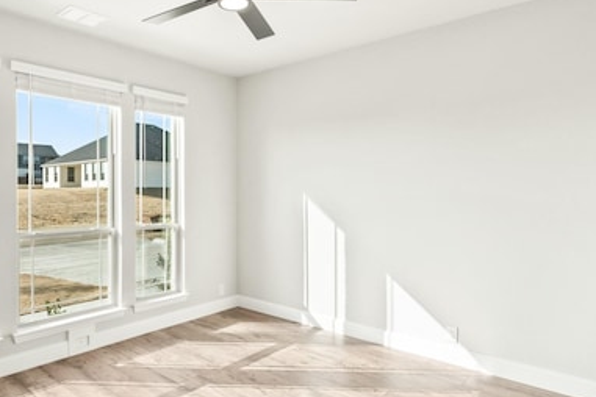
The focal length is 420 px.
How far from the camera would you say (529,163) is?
341 centimetres

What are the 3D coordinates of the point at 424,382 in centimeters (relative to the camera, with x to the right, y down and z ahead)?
(94, 140, 342)

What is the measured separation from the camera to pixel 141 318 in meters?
4.16

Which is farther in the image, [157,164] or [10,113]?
[157,164]

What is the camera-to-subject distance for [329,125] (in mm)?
4512

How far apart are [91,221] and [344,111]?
272 cm

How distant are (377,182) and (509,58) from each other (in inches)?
57.4

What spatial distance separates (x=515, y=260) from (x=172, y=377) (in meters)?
2.79

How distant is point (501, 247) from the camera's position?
3.53 m

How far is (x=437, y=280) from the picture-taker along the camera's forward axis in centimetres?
385

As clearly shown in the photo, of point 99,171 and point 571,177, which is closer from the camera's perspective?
point 571,177

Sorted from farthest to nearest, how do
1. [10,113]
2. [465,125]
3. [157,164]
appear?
[157,164], [465,125], [10,113]

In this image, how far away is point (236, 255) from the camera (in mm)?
5277

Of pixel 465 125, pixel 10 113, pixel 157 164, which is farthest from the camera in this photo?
pixel 157 164

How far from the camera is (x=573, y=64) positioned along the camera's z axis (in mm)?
3229

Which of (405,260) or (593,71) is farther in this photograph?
(405,260)

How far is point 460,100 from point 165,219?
3.11m

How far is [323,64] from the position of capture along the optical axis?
179 inches

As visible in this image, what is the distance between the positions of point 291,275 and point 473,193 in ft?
6.90

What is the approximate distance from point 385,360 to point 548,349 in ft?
3.90

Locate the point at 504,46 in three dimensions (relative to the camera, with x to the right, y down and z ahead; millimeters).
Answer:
(1584, -1196, 3491)

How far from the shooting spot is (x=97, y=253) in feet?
12.7

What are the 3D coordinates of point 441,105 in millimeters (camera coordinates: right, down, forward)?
(1213, -808, 3807)
